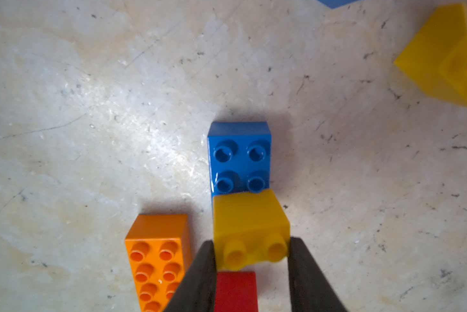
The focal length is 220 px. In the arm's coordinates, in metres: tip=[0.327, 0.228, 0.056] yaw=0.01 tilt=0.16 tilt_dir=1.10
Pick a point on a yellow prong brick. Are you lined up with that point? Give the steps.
Yellow prong brick: pixel (250, 219)
Where the gripper would land: (251, 257)
Error right in the image ≈ 0.000 m
Error up in the image ≈ 0.016 m
Image right, in the arm's axes = (cos(yaw), sin(yaw)) = (cos(0.01), sin(0.01)) = (1.000, 0.010)
Image up, in the arm's axes = (-sin(yaw), cos(yaw)) = (-0.010, 1.000)
Move = error right · image right + error up · image up = 0.000 · (1.000, 0.010) + 0.016 · (-0.010, 1.000) = (0.000, 0.016) m
New position = tip + move = (0.327, 0.228) + (0.000, 0.016) = (0.327, 0.244) m
Distance to move = √(0.000² + 0.016²) = 0.016 m
Lined up (within 0.02 m)? 0.016 < 0.02, so yes
